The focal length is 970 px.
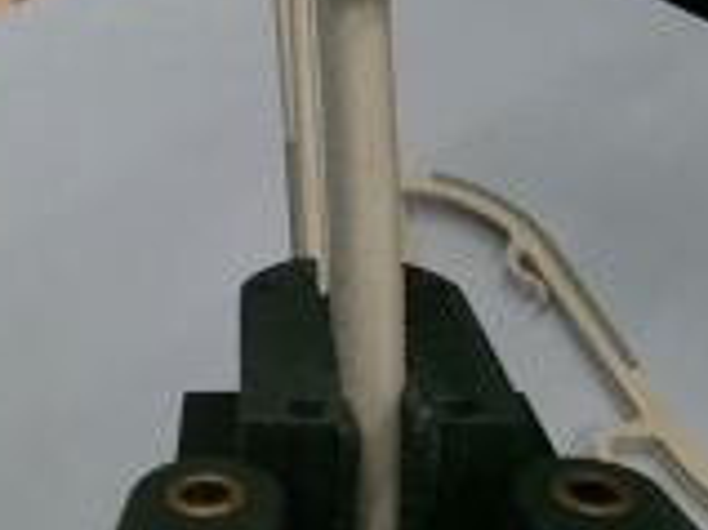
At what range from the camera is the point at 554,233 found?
42.8cm

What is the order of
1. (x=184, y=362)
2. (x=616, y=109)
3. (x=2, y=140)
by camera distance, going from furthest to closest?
(x=616, y=109) → (x=2, y=140) → (x=184, y=362)

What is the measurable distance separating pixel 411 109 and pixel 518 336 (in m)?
0.14

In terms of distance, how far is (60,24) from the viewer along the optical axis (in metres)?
0.49

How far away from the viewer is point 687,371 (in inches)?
15.08

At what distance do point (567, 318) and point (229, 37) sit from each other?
0.23 meters

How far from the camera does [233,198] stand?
16.42 inches

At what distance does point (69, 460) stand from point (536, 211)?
0.757ft

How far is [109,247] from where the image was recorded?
388 millimetres

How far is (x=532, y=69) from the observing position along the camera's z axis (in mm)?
513

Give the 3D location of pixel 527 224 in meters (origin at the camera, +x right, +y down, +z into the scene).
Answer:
(0.071, -0.017, 0.417)

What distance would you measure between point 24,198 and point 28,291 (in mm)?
54

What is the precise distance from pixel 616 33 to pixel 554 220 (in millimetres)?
163

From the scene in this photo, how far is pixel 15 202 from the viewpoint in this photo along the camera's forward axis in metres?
0.40

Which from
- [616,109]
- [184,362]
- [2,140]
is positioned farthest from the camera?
[616,109]

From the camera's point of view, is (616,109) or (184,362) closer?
(184,362)

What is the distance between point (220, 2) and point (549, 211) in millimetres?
215

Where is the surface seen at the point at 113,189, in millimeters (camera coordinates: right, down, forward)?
(-105, -33, 412)

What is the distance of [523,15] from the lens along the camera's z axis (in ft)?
1.79

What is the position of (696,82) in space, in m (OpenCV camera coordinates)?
(0.174, -0.094, 0.521)

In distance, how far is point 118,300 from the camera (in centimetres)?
36.9
